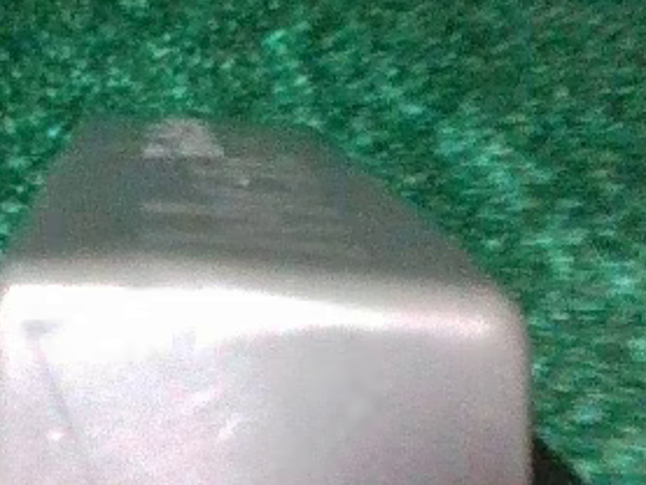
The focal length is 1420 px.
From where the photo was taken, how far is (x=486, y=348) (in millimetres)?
93

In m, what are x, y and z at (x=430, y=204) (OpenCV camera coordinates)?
(0.015, -0.005, 0.203)

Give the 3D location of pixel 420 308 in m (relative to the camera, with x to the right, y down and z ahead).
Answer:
(0.006, 0.004, 0.092)

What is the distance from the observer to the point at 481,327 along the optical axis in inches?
3.65

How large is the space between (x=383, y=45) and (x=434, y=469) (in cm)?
11.4

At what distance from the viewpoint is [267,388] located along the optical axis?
3.52 inches

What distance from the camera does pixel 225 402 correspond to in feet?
0.292

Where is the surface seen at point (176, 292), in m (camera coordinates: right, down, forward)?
(-0.009, 0.003, 0.089)

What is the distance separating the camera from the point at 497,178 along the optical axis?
0.671 ft

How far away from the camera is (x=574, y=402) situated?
0.214 m

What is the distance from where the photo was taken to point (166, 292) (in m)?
0.089

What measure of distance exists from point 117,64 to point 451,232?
0.053 metres

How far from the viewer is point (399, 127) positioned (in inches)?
7.91

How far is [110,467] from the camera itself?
8.8cm

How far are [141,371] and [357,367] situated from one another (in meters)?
0.014

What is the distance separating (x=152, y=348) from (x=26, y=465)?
0.034 ft
